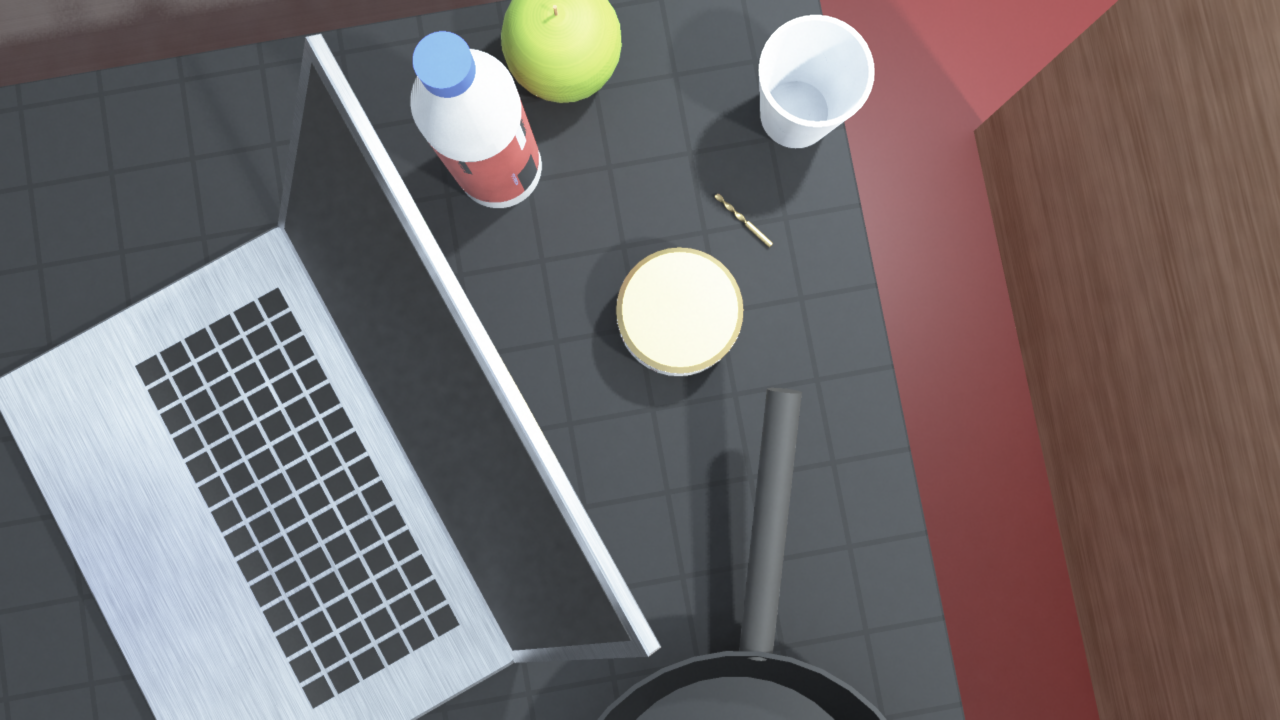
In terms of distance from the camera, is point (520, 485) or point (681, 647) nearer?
point (520, 485)

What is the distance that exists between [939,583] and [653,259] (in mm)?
816

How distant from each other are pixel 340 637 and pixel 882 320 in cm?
43.0

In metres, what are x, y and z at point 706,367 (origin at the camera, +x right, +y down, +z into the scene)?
(0.044, 0.005, 0.587)

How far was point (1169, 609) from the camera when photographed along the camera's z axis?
97.0cm

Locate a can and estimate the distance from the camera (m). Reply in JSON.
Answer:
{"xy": [679, 311], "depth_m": 0.586}

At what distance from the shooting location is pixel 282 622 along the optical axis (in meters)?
0.591

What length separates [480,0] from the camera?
3.453 ft

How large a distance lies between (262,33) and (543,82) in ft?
2.069

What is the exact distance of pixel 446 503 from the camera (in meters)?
0.565

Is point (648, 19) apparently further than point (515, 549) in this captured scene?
Yes

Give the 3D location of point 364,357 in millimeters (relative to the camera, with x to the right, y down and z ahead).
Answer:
(-181, -2, 578)

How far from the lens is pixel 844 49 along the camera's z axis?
0.576 m

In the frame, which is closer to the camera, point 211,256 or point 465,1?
point 211,256

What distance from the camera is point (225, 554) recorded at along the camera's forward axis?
596 millimetres

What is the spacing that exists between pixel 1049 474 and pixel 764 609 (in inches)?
31.71

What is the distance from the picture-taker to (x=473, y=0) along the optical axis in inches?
41.33

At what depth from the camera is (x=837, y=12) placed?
1.263 m
